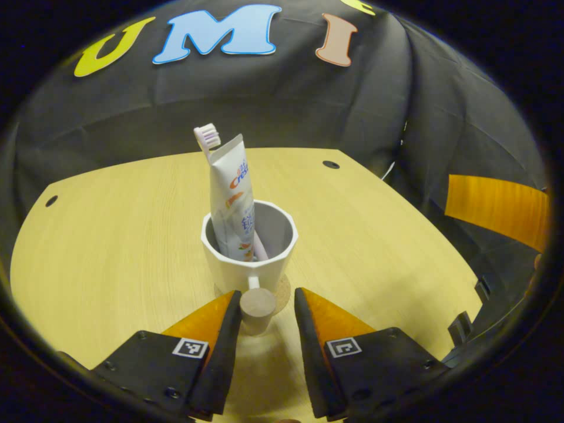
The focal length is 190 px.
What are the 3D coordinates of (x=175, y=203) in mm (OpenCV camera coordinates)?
(-207, -19, 325)

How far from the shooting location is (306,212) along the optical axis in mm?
345

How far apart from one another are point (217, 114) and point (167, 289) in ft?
1.867

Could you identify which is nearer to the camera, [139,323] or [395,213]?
[139,323]

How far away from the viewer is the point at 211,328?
80mm

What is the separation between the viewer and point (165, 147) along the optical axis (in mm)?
510

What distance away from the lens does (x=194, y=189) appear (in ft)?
1.214

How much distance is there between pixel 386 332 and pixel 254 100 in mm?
671

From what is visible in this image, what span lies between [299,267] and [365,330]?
17.0 cm

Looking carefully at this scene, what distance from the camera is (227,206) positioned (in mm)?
121

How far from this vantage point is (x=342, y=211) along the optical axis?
36.5 cm

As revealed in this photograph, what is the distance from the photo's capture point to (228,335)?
76mm

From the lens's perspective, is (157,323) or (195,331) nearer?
(195,331)

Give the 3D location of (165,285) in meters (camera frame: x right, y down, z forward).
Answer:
(-0.147, 0.107, 0.190)

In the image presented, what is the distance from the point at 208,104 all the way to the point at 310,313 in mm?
636

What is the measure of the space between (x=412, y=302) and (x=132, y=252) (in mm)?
447

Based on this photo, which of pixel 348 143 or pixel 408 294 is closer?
pixel 408 294

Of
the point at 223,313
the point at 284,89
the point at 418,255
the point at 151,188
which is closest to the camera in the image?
the point at 223,313

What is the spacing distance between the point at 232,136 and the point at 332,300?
0.597 metres

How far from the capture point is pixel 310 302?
0.381 feet

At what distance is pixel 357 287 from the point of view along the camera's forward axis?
0.226 m

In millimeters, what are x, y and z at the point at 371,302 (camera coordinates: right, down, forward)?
(125, 139, 207)

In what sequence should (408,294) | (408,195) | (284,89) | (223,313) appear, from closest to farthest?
(223,313)
(408,294)
(284,89)
(408,195)
